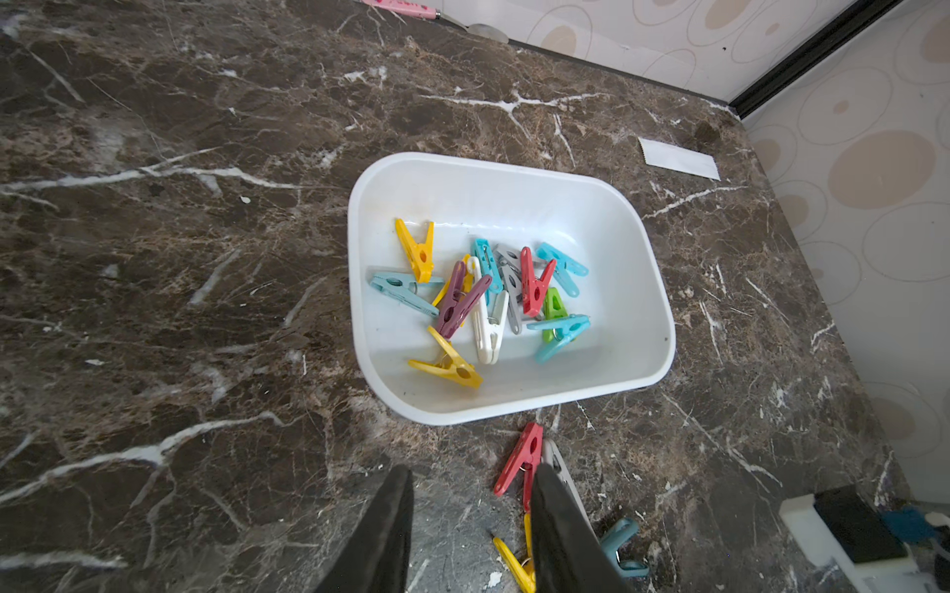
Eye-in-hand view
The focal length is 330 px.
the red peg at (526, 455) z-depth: 24.4 cm
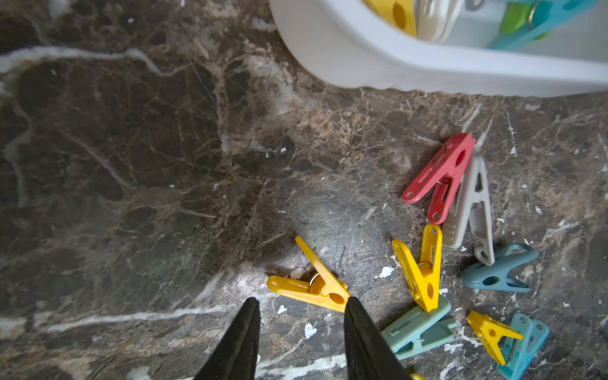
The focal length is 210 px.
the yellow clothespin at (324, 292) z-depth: 12.3 cm
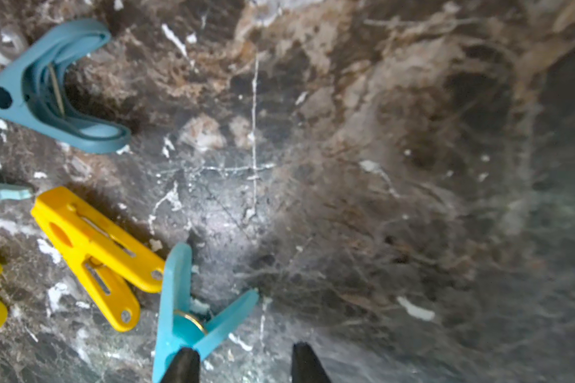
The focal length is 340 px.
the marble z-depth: 8.1 cm
